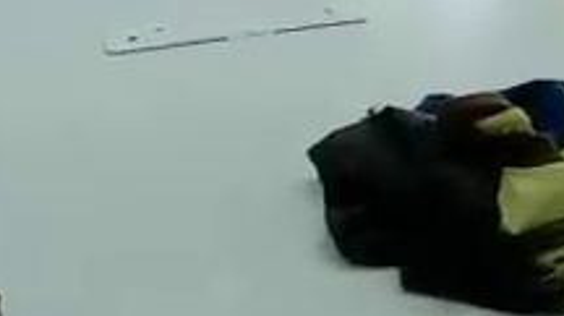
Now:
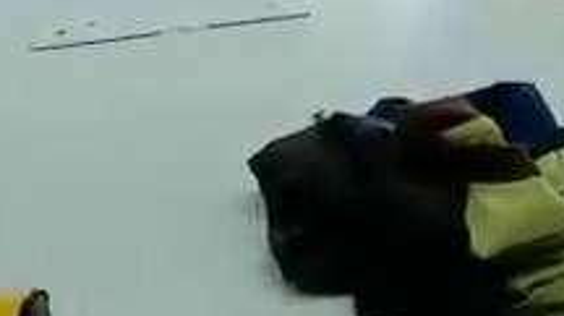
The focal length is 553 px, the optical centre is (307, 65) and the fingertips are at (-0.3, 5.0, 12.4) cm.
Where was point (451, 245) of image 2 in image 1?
[485, 222]
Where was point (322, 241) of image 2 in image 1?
[376, 219]
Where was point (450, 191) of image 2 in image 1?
[485, 175]
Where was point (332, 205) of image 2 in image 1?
[385, 188]
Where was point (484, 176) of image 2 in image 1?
[515, 161]
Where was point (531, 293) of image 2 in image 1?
[557, 268]
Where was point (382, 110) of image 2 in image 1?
[428, 105]
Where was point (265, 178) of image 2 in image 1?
[323, 166]
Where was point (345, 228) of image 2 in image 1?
[395, 208]
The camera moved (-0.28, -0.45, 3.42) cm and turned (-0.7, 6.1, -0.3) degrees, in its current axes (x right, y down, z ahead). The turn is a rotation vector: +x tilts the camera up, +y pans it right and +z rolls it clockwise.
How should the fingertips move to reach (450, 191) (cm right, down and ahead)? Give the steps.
Match in image 1: (485, 175)
Lens distortion: too large to triangulate
Estimated depth ≈ 24.9 cm
Right of the camera ≈ 6.7 cm
Down from the camera ≈ 5.9 cm
Offset = (right, down, depth) - fingertips = (6.7, 5.9, 24.9) - (-0.3, 5.0, 12.4) = (7.0, 0.9, 12.5) cm
Is that point where the fingertips would close? no
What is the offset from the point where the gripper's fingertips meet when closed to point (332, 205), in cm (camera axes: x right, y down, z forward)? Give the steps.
Match in image 1: (385, 188)
Lens distortion: small
With the camera's turn undone = (385, 188) rotated by (0.7, -6.1, 0.3) degrees = (325, 180)
Disparity in y = 180 - 205 = -25 px
Pixels from centre = 180 - 65 = 115 px
Depth = (focal length * move down - pixels from centre * move ahead) / disparity = (553 * (-0.45) - 115 * 3.42) / (-25) = (-248.85 - 393.3) / (-25) = -642.15 / (-25) = 25.7 cm
Right of the camera = (x - centre x) * depth / focal length = (332 - 307) * 25.7 / 553 = 1.2 cm
Down from the camera = (y - centre y) * depth / focal length = (205 - 65) * 25.7 / 553 = 6.5 cm
Offset = (right, down, depth) - fingertips = (1.2, 6.5, 25.7) - (-0.3, 5.0, 12.4) = (1.5, 1.5, 13.3) cm
Is that point where the fingertips would close? no
